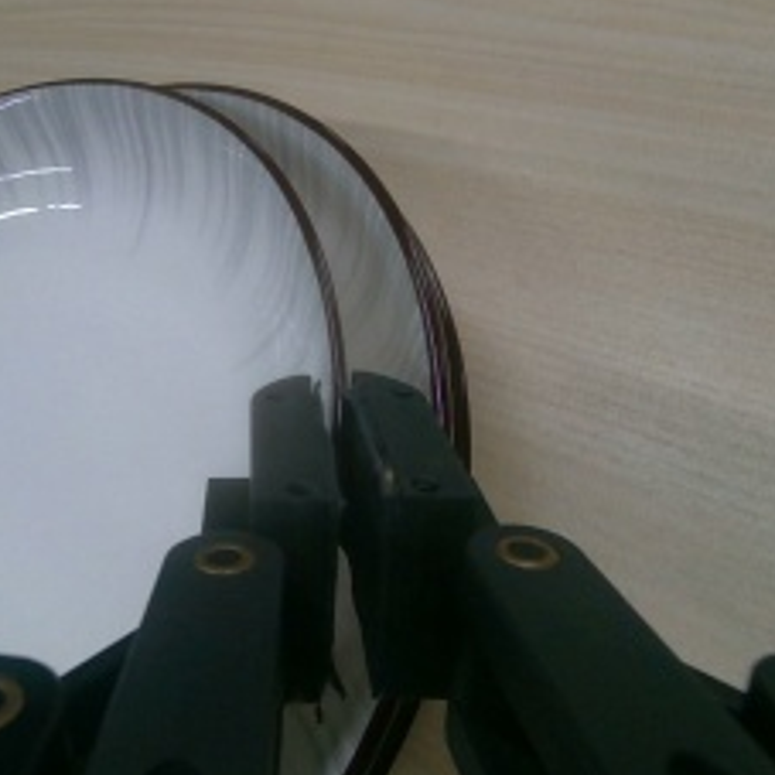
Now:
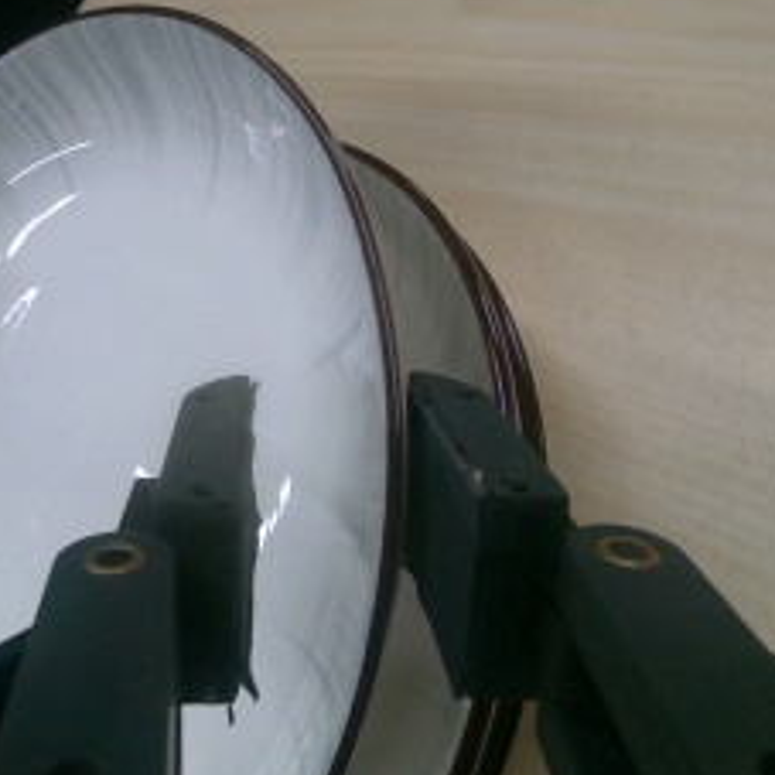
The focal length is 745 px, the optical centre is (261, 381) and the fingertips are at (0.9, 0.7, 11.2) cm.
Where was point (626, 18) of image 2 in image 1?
[510, 2]
